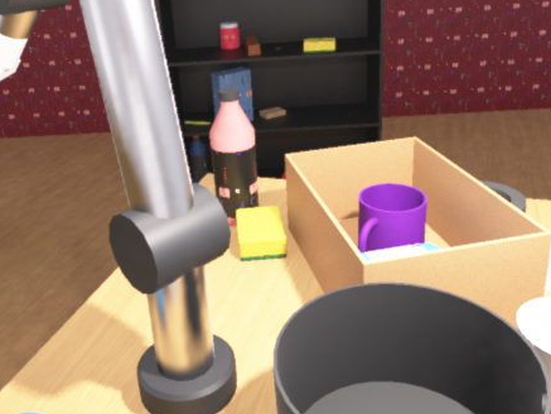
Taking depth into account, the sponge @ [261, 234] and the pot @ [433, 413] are 33.2 cm apart.
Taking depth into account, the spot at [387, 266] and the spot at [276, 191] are 44.6 cm apart.
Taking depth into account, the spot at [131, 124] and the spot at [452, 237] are 50.7 cm apart.
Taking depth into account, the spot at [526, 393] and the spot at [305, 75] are 205.0 cm apart.
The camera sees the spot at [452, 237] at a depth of 80.2 cm.
